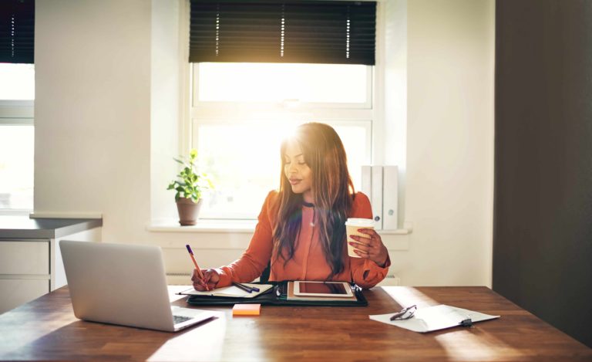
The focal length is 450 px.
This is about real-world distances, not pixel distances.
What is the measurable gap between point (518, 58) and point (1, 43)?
124 inches

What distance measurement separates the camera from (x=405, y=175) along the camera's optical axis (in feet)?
8.43

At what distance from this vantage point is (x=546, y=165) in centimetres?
215

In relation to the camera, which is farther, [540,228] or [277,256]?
[540,228]

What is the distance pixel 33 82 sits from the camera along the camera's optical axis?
9.77 ft

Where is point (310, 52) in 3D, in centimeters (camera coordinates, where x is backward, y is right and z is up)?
(-289, 9, 83)

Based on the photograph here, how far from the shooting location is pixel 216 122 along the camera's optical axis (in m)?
2.98

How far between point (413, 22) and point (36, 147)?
2282 millimetres

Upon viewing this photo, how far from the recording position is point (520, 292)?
2.37 m

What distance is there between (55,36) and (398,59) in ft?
6.60

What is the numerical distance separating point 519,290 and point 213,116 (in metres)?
2.10

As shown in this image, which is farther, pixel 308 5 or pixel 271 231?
pixel 308 5

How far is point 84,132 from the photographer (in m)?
2.57

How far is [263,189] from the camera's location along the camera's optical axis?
3000 millimetres

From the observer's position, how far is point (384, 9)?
291 cm

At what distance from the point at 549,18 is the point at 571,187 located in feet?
2.64

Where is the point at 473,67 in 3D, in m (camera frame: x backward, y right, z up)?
(-2.57, 1.02, 0.65)

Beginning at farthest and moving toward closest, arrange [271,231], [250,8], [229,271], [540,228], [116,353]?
[250,8] → [540,228] → [271,231] → [229,271] → [116,353]

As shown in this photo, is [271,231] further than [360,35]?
No

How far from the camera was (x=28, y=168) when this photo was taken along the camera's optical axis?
298cm

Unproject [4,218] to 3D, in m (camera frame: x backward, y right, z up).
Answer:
(-2.78, -1.82, -0.23)

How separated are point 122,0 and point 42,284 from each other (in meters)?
1.61

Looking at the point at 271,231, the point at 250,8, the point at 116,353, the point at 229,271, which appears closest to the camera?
the point at 116,353
